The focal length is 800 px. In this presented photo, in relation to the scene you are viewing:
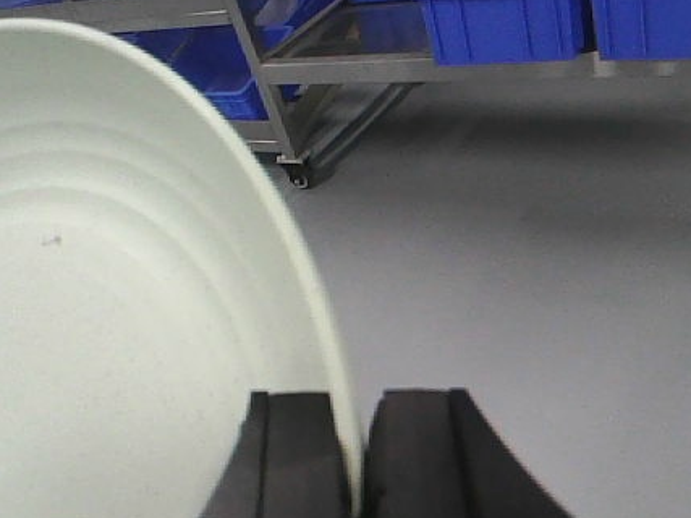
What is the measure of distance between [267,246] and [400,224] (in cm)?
186.1

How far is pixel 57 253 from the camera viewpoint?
0.196 meters

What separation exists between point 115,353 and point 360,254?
1.752 metres

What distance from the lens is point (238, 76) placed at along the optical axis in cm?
265.3

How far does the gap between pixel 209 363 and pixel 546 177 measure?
1.871 meters

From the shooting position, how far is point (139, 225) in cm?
19.4

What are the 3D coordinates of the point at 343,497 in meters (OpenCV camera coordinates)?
(0.000, 0.028, 0.094)

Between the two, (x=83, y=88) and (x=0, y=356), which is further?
(x=0, y=356)

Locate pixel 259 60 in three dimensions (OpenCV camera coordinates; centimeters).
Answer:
(-22.5, -51.9, 209.1)

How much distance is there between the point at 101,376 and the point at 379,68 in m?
1.743

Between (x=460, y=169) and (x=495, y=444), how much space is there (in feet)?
6.731

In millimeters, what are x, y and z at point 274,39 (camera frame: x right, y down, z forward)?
(-215, -662, 2407)

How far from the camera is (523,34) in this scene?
1575 millimetres

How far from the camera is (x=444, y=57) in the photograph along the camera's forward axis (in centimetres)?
170.9

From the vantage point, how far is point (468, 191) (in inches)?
79.61

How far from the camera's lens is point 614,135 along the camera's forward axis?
2.018 meters

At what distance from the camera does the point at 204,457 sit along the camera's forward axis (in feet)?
0.581

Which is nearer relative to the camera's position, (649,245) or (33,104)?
(33,104)

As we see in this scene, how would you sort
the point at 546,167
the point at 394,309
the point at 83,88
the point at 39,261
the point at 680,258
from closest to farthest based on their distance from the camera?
1. the point at 83,88
2. the point at 39,261
3. the point at 680,258
4. the point at 394,309
5. the point at 546,167

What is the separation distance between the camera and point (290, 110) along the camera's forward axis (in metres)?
2.246

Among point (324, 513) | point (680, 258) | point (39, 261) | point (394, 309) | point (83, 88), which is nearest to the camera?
point (324, 513)

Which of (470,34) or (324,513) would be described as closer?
(324,513)

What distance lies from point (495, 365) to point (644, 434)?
30.7 cm
